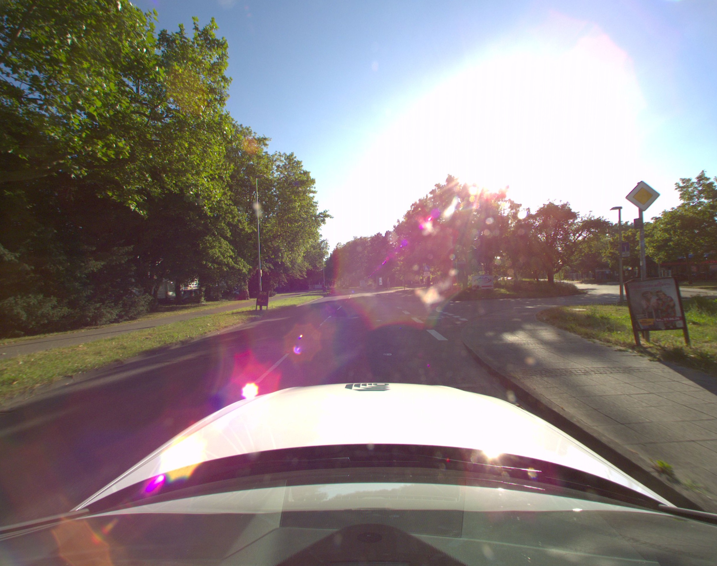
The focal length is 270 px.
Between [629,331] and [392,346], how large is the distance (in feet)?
17.4

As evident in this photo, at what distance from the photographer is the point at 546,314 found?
9.37 meters

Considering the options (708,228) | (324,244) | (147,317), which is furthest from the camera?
(324,244)

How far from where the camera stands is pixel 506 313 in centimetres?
1111

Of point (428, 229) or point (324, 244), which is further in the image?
point (324, 244)

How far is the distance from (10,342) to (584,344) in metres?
16.4

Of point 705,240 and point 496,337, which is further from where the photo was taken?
point 705,240

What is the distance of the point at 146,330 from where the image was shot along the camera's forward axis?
34.2ft

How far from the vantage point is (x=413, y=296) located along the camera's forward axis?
26156 millimetres

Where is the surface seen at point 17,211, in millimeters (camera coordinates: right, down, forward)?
(-13920, -2794, 10801)

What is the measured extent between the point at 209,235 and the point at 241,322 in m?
9.41

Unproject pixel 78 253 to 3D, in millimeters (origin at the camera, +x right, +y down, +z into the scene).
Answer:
(-13509, -1284, 12706)

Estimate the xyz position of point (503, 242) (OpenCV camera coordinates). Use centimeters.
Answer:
(1533, -426, 2944)

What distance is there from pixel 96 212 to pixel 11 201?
262 cm

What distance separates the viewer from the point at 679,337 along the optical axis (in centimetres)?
531

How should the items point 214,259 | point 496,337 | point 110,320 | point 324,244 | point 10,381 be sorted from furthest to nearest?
point 324,244
point 214,259
point 110,320
point 496,337
point 10,381

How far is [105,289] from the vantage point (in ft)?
42.8

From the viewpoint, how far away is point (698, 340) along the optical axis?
5.05 metres

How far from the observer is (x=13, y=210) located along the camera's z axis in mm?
10792

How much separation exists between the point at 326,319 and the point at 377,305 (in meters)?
6.96

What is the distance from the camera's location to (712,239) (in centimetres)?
2395

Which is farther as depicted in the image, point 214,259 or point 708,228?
point 708,228

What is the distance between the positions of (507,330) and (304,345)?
5.56 metres
